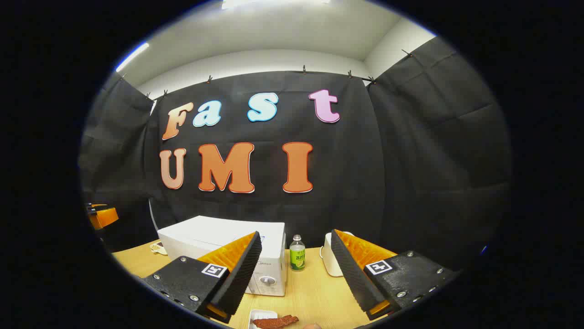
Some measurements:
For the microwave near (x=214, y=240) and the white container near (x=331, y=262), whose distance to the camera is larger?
The white container
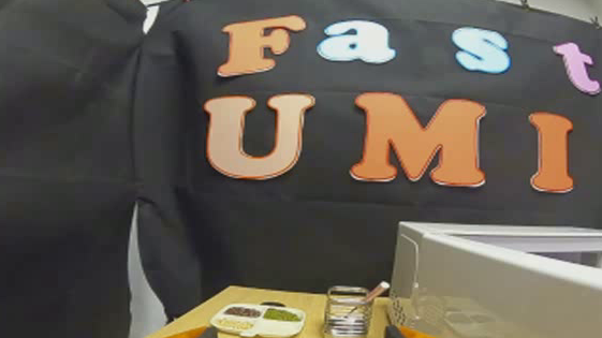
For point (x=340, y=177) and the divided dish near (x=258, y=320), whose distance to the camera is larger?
Point (x=340, y=177)
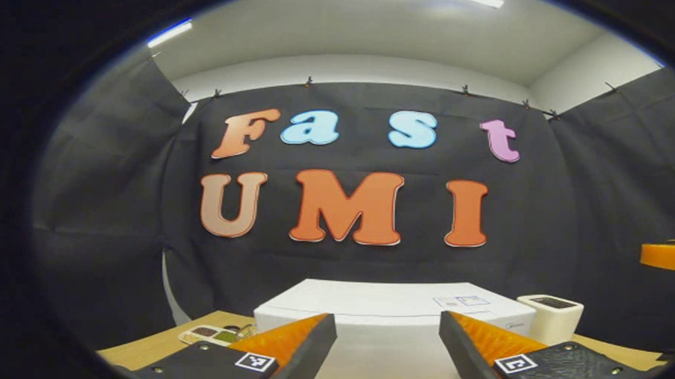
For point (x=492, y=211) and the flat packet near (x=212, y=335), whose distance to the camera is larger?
Point (x=492, y=211)
